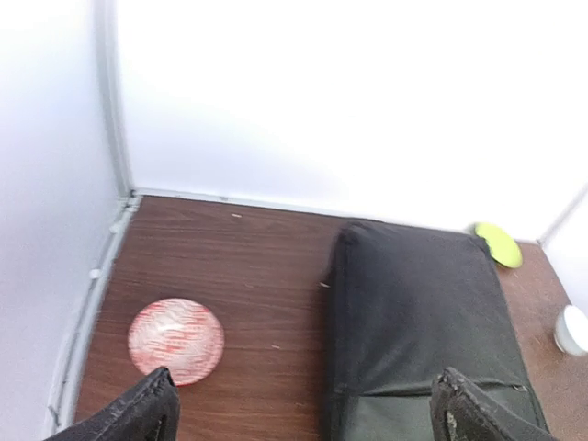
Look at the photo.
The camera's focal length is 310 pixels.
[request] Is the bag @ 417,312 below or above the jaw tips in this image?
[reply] above
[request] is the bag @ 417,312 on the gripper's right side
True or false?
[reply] true
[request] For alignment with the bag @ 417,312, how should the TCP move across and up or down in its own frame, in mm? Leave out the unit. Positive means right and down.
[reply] (138, 150)
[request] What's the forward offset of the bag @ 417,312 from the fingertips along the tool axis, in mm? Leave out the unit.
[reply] 216
